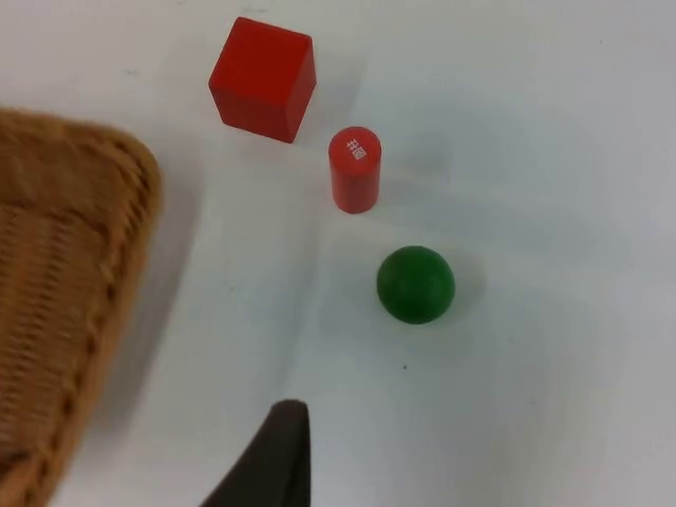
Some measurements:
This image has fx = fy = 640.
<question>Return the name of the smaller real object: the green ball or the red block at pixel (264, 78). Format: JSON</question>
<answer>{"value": "green ball"}</answer>
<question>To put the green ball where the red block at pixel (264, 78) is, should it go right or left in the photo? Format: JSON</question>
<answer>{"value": "left"}</answer>
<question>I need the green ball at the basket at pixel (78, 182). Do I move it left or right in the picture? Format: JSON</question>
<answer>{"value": "left"}</answer>
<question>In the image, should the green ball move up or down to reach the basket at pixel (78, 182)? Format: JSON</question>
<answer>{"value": "up"}</answer>
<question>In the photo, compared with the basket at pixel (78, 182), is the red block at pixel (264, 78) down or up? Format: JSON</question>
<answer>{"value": "up"}</answer>
